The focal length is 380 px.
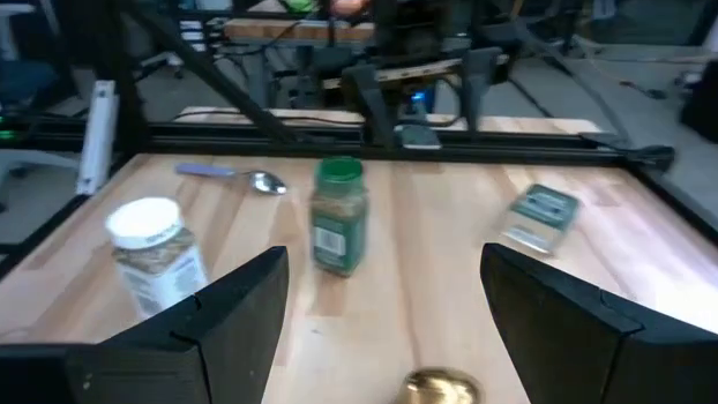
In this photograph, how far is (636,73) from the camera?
4077 mm

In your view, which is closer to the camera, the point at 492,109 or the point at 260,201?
the point at 260,201

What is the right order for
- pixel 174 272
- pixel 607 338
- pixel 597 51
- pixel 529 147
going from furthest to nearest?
pixel 597 51 → pixel 529 147 → pixel 174 272 → pixel 607 338

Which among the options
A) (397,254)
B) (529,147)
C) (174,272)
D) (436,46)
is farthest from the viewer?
(529,147)

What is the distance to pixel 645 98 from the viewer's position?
135.84 inches

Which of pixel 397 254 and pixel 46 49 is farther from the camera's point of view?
pixel 46 49

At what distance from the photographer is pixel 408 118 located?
59.5 cm

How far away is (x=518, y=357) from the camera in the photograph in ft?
0.31

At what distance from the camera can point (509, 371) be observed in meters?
0.28

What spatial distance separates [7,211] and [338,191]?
86.50 inches

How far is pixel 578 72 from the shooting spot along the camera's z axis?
409.1 centimetres

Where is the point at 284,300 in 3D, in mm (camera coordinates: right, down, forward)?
(-20, 27, 101)

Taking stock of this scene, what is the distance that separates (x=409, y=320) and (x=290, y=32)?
134.9cm

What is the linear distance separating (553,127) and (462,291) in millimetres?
446

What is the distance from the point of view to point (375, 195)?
47.6cm

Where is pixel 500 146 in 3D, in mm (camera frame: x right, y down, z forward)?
(214, -85, 569)

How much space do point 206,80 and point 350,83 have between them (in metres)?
0.26

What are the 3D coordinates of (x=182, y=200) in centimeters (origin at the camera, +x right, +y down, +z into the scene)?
(-21.3, -0.2, 45.3)

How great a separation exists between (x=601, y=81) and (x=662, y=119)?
99.1 cm

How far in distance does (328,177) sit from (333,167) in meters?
0.01

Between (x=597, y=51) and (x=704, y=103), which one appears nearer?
(x=704, y=103)

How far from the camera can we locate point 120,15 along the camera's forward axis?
462mm

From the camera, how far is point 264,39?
1.44m
